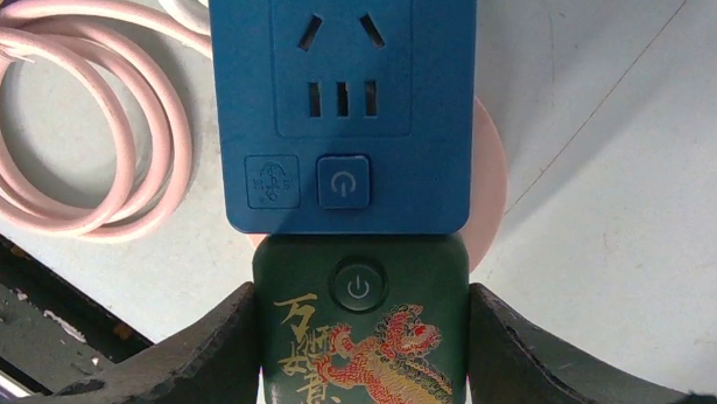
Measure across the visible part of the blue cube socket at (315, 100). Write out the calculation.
True size ≈ 5.7 cm
Opposite edges: (218, 100), (472, 100)
Size in the image = 472 − 218 = 254 px
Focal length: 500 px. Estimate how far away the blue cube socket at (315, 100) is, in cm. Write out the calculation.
Distance from the camera = focal length × true size / size in the image = 500 × 5.7 / 254 = 11.2 cm
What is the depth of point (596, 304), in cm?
21.9
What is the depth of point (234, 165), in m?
0.118
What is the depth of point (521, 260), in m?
0.217
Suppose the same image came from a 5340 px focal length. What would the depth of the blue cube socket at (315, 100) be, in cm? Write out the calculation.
Distance from the camera = focal length × true size / size in the image = 5340 × 5.7 / 254 = 119.8 cm
